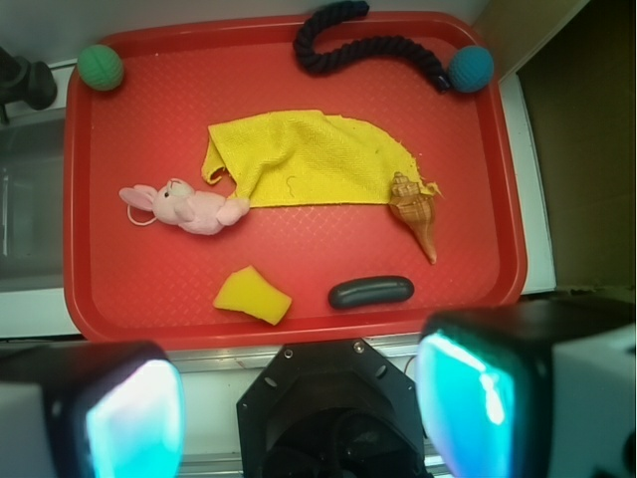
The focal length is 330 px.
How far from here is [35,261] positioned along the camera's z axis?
28.8cm

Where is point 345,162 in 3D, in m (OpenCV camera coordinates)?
(0.038, -0.072, 0.291)

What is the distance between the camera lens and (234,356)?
286mm

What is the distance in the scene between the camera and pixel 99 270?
0.947ft

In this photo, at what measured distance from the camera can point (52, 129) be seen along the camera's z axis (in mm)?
297

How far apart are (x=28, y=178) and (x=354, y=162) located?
0.31 meters

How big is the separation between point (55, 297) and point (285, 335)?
21.3 cm

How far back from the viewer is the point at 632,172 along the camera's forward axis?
21.4cm

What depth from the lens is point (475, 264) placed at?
0.980ft

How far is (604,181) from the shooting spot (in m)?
0.24

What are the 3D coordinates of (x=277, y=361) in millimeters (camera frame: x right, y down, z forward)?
(-21, 99, 275)

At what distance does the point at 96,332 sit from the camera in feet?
0.90

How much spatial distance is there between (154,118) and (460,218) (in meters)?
0.30

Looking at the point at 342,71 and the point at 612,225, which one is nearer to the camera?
the point at 612,225

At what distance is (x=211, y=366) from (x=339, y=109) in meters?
0.26

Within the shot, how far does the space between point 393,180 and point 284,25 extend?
0.18m

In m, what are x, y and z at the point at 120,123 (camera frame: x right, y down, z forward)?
(-0.170, -0.112, 0.298)

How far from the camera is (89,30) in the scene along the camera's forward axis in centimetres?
28.2

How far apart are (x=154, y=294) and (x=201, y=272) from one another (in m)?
0.05
